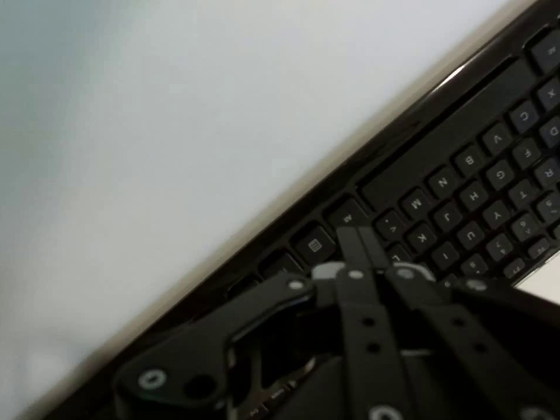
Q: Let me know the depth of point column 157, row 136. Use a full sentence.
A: From where the picture was taken, point column 157, row 136 is about 0.221 m away.
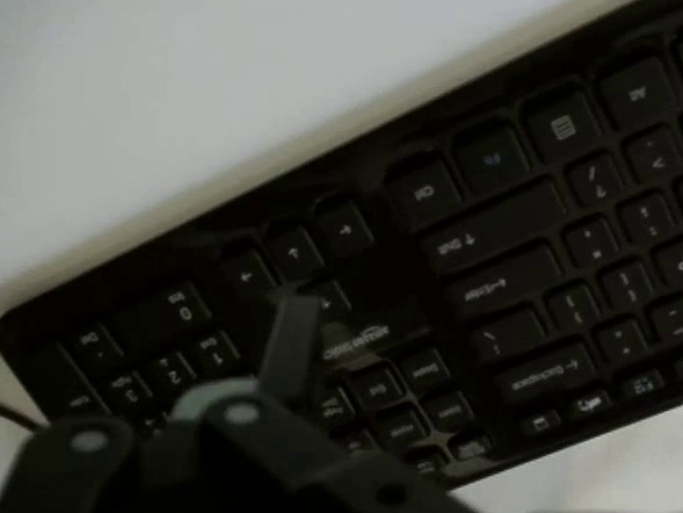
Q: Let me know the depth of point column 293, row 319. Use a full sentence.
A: From where the picture was taken, point column 293, row 319 is about 0.146 m away.
